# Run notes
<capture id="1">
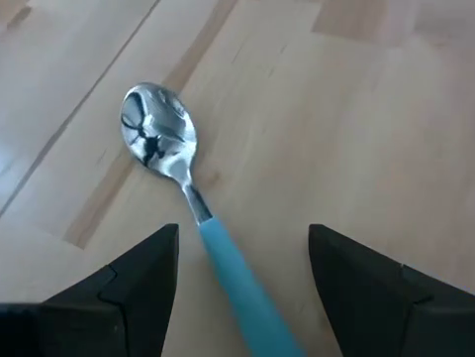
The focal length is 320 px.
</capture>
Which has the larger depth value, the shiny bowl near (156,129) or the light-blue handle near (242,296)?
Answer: The shiny bowl
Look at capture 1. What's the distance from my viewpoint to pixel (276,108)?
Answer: 13.9 cm
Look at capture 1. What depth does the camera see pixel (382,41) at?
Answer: 14.9 cm
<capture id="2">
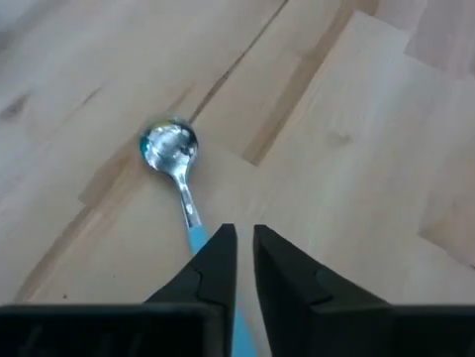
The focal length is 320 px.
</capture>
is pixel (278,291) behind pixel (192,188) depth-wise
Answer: No
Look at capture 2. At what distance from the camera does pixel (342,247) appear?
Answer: 15.9 cm
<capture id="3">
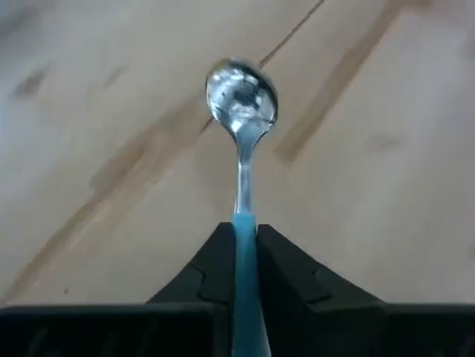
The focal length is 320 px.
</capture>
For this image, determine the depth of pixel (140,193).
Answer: 13.5 cm
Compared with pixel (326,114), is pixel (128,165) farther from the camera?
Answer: No
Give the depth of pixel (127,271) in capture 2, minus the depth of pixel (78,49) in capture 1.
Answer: -3.0 cm
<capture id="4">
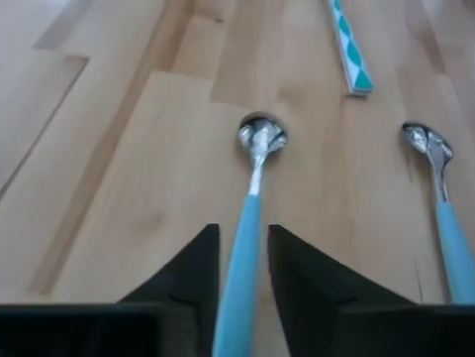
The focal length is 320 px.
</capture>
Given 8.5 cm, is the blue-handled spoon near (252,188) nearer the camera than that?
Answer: No
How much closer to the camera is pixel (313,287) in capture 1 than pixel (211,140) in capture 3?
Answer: 4.6 cm
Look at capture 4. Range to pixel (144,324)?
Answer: 3.4 cm
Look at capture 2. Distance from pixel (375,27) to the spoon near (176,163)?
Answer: 17.8 cm
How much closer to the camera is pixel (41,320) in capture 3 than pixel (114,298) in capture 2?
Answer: 9.9 cm
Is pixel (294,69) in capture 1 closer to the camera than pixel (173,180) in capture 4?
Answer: Yes
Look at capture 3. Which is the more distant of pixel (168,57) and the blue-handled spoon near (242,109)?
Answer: Pixel (168,57)
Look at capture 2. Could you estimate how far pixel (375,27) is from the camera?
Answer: 23.2 cm
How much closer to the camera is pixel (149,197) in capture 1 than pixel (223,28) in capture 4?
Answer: 13.0 cm
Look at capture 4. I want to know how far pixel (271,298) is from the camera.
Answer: 14.4 cm
